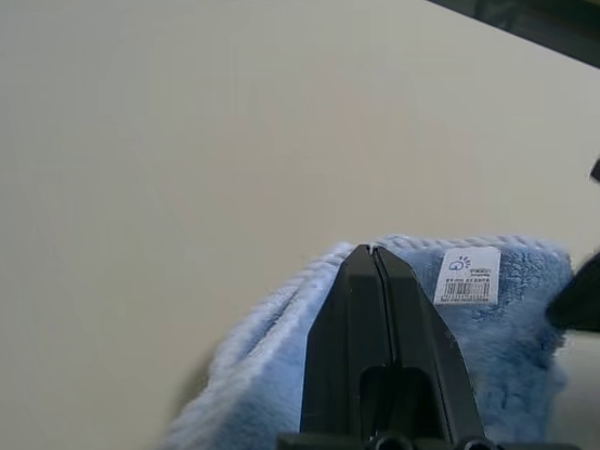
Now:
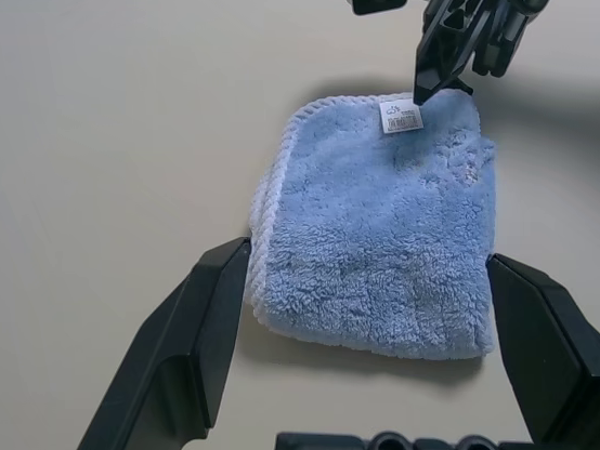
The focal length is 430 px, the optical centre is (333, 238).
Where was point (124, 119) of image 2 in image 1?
[140, 153]
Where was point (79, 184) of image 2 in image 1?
[45, 211]
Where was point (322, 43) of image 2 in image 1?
[394, 158]
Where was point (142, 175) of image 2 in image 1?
[119, 232]
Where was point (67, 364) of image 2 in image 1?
out of view
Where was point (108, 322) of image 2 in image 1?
out of view
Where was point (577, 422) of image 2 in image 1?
on the gripper
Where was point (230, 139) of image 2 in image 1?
[241, 229]
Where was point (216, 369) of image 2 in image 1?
on the gripper
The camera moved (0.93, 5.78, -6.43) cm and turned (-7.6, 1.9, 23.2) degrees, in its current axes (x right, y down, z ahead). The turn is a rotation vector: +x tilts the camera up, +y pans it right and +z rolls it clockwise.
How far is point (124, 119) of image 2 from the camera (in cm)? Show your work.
Same point in image 1: (140, 153)
Lens distortion: small
Corrected for the turn = (140, 153) rotated by (7.6, -1.9, -23.2) degrees = (88, 182)
Shift in y = 182 - 119 = 63 px
Pixels from centre = 182 - 238 = -56 px
Depth = (focal length * move down - pixels from centre * move ahead) / shift = (430 * 5.78 - (-56) * (-6.43)) / 63 = (2485.4 - 360.08) / 63 = 2125.32 / 63 = 33.7 cm
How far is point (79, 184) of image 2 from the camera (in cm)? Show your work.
Same point in image 1: (45, 211)
Lens distortion: small
Corrected for the turn = (45, 211) rotated by (7.6, -1.9, -23.2) degrees = (26, 275)
Shift in y = 275 - 184 = 91 px
Pixels from centre = 275 - 238 = 37 px
Depth = (focal length * move down - pixels from centre * move ahead) / shift = (430 * 5.78 - 37 * (-6.43)) / 91 = (2485.4 - (-237.91)) / 91 = 2723.31 / 91 = 29.9 cm
